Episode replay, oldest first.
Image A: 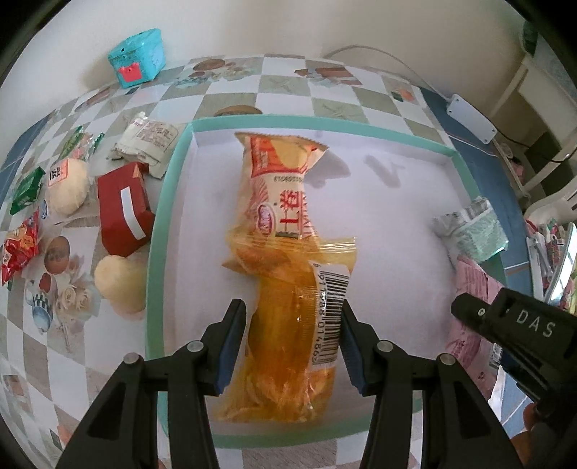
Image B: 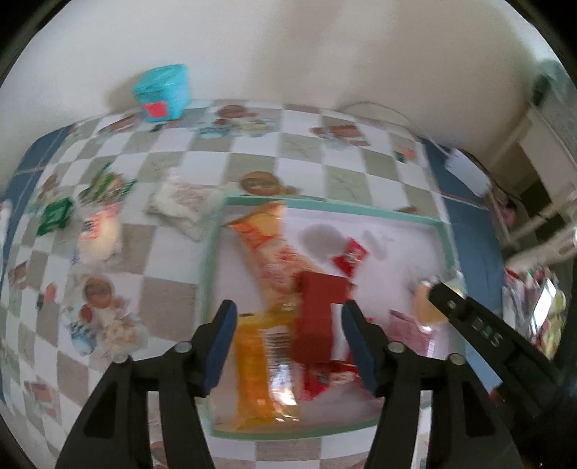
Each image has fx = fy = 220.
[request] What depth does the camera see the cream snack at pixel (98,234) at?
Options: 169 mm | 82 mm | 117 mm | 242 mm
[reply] 169 mm
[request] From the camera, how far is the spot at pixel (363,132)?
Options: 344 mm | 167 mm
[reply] 344 mm
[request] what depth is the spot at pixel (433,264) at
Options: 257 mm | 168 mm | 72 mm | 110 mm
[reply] 257 mm
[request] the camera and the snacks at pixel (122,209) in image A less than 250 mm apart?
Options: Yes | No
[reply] Yes
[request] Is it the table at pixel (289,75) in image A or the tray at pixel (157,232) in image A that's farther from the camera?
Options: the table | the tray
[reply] the table
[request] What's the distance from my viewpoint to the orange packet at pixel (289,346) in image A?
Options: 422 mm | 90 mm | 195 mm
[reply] 90 mm
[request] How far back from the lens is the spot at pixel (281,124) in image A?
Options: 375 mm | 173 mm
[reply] 173 mm
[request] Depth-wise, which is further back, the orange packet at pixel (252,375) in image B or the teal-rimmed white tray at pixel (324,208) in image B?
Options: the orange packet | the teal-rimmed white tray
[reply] the teal-rimmed white tray
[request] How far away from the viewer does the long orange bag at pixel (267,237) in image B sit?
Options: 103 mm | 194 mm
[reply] 194 mm
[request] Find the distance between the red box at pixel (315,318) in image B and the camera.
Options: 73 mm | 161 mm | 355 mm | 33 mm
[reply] 161 mm
